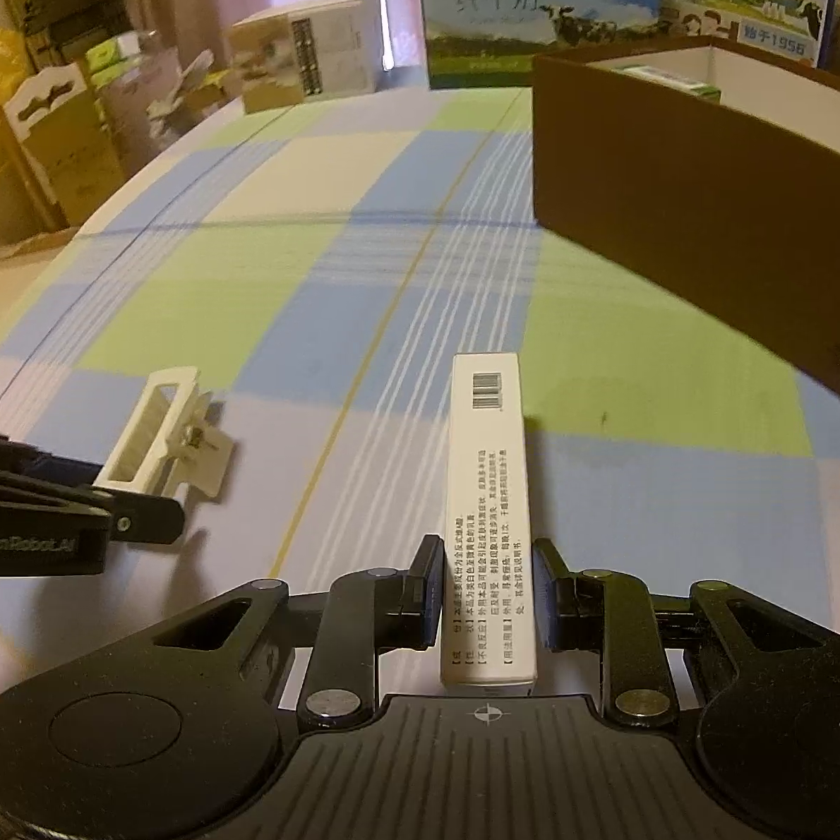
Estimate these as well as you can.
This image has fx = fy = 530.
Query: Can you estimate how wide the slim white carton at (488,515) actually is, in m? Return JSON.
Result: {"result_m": 0.023}
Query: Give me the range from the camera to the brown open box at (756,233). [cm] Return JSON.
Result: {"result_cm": 22.3}
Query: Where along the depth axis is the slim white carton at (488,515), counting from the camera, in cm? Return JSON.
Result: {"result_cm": 14.4}
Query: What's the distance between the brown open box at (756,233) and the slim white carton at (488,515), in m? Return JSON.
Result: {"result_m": 0.192}
